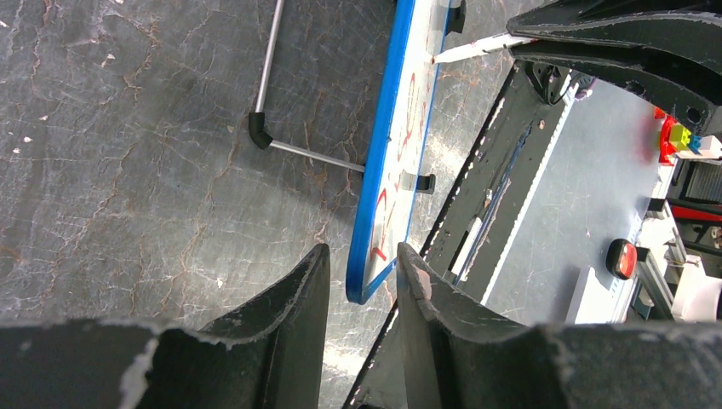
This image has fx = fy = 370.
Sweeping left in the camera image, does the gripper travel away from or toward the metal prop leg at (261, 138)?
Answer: Toward
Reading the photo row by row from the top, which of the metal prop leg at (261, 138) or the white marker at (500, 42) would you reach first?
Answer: The white marker
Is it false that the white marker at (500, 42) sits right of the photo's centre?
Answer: No
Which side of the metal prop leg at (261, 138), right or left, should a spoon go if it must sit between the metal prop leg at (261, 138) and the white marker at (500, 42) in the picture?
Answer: Right
